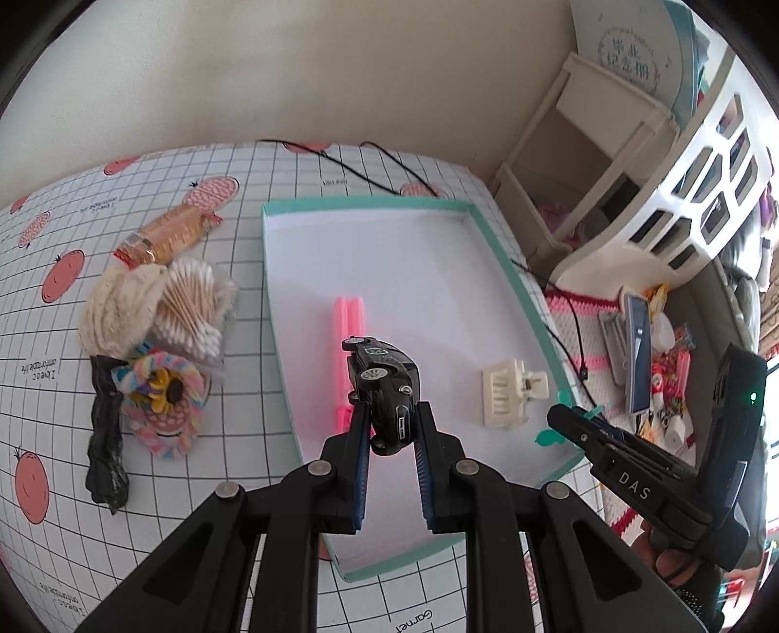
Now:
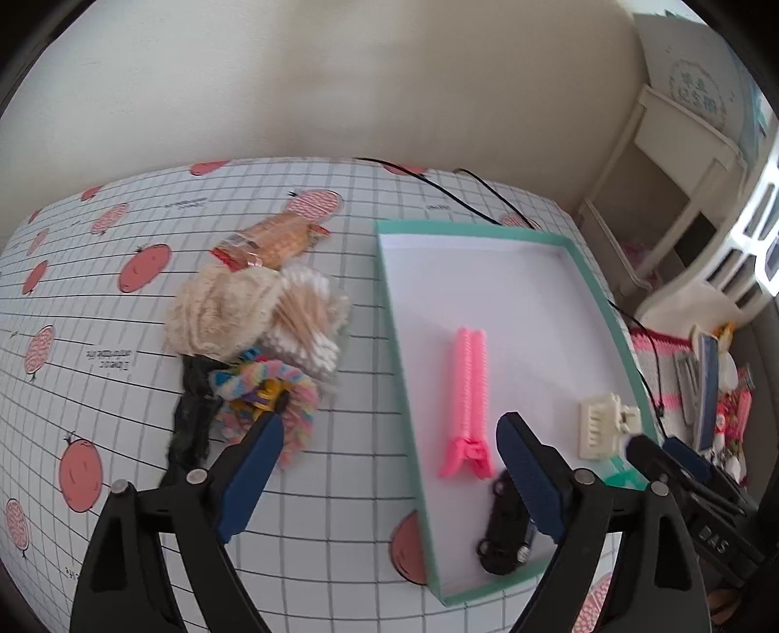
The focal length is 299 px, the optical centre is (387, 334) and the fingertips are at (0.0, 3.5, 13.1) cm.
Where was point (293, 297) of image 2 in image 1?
[180, 289]
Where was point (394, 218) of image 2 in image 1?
[286, 198]
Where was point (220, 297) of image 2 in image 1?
[117, 297]
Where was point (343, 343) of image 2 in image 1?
[228, 328]
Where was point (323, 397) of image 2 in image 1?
[211, 382]
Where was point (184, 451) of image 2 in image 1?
[100, 447]
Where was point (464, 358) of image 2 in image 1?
[341, 328]
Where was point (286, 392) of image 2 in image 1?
[177, 381]
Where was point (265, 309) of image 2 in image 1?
[150, 305]
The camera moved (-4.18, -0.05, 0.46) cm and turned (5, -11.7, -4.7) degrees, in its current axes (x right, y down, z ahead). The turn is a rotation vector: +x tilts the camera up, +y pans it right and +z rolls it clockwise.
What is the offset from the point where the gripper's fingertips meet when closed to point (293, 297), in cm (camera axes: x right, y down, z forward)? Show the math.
In image 1: (180, 289)
Lens distortion: too large to triangulate
Depth ~ 20.0 cm
Right of the camera ~ -6.6 cm
Down from the camera ~ -2.6 cm
From the fingertips = (right, down, depth) - fingertips = (-6.6, -2.6, 20.0) - (0.0, 3.5, 13.1) = (-6.6, -6.1, 6.9) cm
Would closing now pinch that exact spot? no
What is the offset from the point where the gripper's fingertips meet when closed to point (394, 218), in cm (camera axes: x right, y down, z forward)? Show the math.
In image 1: (286, 198)
Lens distortion: too large to triangulate
Depth ~ 30.3 cm
Right of the camera ~ 0.7 cm
Down from the camera ~ -12.4 cm
From the fingertips = (right, down, depth) - fingertips = (0.7, -12.4, 30.3) - (0.0, 3.5, 13.1) = (0.7, -15.9, 17.2) cm
Would closing now pinch that exact spot? no
